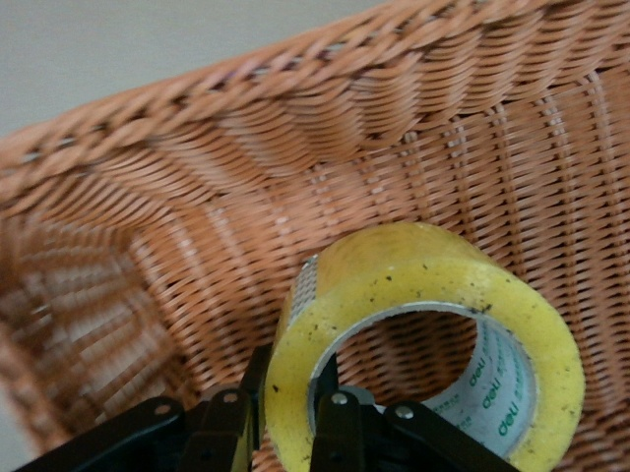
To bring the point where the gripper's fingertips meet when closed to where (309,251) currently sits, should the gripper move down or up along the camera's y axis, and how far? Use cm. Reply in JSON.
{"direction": "up", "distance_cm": 5.7}

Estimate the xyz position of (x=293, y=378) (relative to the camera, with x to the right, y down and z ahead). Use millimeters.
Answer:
(-8, 46, 126)

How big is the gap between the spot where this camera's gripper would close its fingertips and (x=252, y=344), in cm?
3.7

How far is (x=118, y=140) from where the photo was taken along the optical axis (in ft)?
0.382

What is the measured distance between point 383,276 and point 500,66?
97 mm

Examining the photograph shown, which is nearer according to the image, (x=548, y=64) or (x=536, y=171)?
(x=548, y=64)

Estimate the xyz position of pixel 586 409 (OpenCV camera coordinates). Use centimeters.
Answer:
(14.8, 9.4, 20.9)

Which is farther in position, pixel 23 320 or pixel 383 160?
pixel 383 160

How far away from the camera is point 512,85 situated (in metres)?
0.162

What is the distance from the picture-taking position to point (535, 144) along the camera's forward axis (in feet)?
0.589

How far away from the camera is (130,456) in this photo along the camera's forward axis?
9.7 centimetres

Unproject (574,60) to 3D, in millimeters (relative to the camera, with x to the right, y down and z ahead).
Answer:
(107, -75, 158)

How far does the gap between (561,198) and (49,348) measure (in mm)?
230

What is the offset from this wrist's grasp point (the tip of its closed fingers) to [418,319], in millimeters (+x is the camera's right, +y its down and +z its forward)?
(61, -22, 28)

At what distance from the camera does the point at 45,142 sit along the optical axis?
11.5cm

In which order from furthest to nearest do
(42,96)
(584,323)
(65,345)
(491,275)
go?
(584,323) → (42,96) → (65,345) → (491,275)

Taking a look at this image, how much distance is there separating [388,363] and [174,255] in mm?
120

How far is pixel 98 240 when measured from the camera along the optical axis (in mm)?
163

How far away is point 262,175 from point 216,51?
59 mm

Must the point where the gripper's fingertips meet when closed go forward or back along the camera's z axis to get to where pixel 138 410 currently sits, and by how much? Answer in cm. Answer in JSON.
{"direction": "back", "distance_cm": 5.3}

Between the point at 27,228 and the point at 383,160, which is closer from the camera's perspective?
the point at 27,228

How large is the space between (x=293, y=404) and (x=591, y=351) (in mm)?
170

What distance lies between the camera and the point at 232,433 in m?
0.098

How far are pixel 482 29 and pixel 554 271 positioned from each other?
0.424 feet

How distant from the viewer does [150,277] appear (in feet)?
0.602

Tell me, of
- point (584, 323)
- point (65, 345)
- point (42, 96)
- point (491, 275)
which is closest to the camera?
point (491, 275)

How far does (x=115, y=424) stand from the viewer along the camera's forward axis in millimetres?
105
